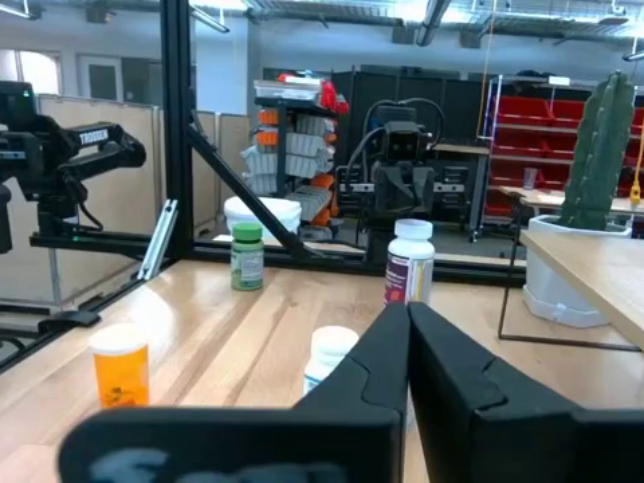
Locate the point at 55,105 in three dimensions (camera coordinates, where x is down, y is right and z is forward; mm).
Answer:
(-656, -1276, 2212)

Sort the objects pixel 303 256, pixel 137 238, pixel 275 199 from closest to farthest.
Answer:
pixel 303 256 → pixel 137 238 → pixel 275 199

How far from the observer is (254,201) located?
2.519 ft

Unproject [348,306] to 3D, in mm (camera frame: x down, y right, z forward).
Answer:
(95, 40, 635)

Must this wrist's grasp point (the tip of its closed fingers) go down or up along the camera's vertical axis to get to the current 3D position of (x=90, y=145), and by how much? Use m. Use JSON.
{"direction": "up", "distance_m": 0.194}

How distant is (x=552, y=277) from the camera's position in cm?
59.2

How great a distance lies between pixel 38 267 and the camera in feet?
7.643

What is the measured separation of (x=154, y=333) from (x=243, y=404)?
18.5 cm

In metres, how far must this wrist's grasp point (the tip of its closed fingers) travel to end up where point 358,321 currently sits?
0.487

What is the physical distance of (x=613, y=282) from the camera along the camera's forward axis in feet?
1.099

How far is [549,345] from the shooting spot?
53.2cm

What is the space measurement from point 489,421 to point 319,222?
341.3cm

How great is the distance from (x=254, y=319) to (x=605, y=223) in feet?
1.666

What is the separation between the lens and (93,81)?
435.8 centimetres

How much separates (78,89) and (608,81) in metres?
4.830

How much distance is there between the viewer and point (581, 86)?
431.8cm

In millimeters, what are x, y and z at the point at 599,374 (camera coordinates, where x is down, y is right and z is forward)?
(154, 318, 467)

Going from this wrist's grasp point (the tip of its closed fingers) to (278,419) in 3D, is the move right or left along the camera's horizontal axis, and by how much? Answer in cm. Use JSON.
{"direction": "left", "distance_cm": 2.4}

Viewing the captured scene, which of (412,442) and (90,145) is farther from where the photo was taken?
(90,145)

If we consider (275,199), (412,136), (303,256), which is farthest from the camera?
(275,199)

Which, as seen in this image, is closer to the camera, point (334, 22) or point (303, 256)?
point (303, 256)

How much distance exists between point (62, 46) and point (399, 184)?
486.7 cm

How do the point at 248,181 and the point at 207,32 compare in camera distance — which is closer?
the point at 248,181

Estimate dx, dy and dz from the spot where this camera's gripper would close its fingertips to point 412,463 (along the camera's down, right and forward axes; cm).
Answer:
(15.6, 5.1, 22.6)

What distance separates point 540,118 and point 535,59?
709 mm

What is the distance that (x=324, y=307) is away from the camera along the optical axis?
0.626 m

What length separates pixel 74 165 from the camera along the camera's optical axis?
79.5 centimetres
